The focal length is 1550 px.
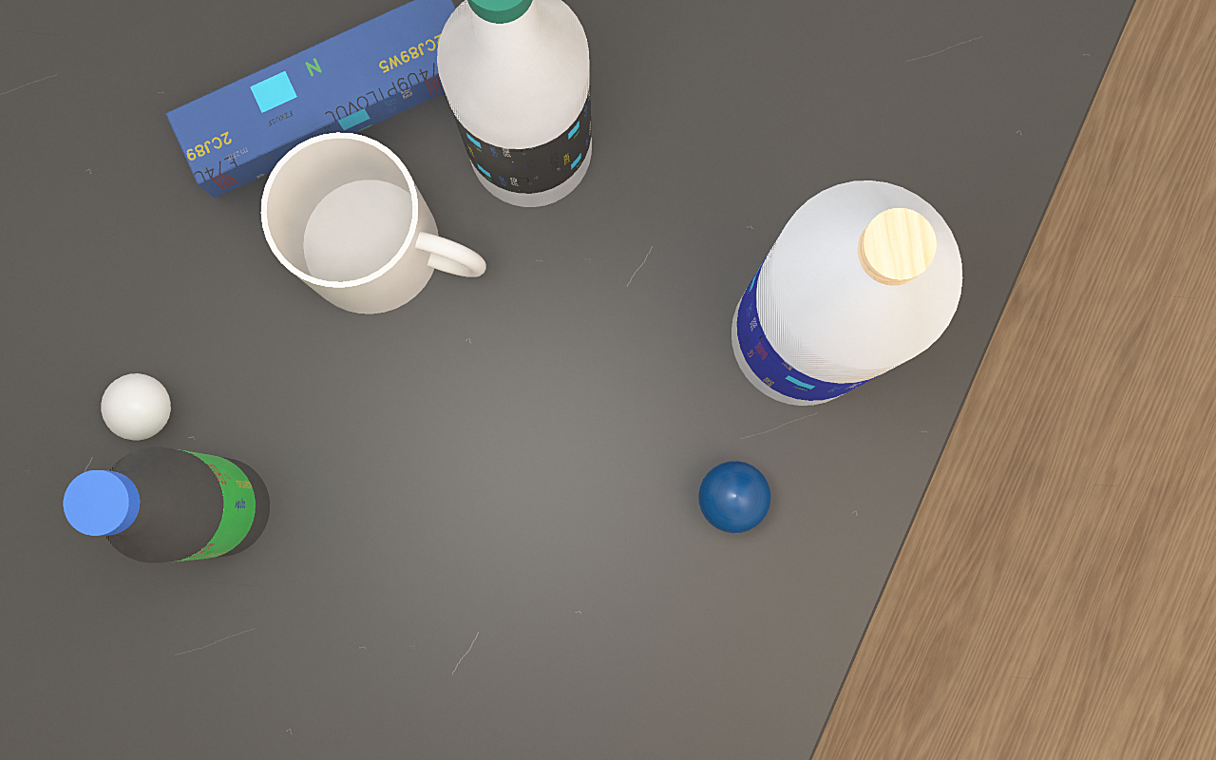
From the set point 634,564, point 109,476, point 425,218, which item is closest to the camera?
point 109,476

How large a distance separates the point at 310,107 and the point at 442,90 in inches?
3.33

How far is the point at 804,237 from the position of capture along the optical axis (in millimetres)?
699

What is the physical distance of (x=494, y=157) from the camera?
83.4cm

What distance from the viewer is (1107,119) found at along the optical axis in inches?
74.22

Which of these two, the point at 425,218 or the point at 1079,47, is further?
the point at 1079,47

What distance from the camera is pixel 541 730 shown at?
92.6 centimetres

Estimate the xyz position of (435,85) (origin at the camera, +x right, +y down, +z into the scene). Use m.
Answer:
(-0.105, -0.179, 0.940)

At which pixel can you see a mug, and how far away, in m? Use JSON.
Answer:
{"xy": [356, 224], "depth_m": 0.949}

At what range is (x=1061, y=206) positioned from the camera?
73.83 inches

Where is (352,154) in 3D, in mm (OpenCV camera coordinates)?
(-146, -129, 885)

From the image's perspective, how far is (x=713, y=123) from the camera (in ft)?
3.148

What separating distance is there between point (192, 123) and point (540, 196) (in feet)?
0.690

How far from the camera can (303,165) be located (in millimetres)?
873

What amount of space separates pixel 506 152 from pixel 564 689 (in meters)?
0.327

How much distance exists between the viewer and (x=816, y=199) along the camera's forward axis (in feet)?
2.344

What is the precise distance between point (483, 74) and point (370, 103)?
20.1cm

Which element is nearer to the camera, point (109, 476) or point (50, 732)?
point (109, 476)
